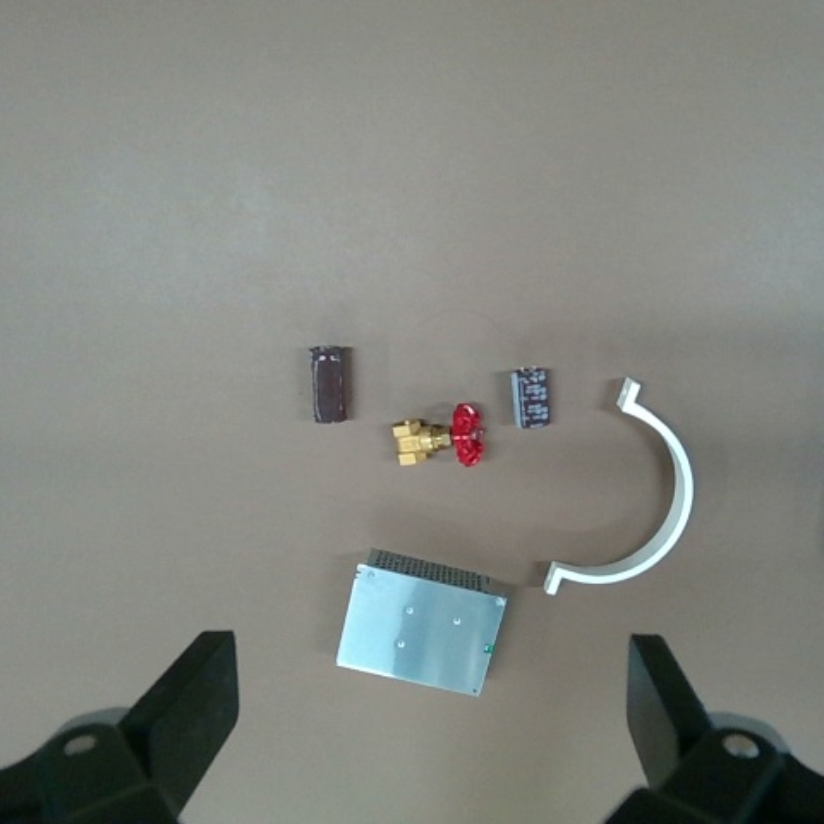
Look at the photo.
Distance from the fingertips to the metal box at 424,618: 42cm.
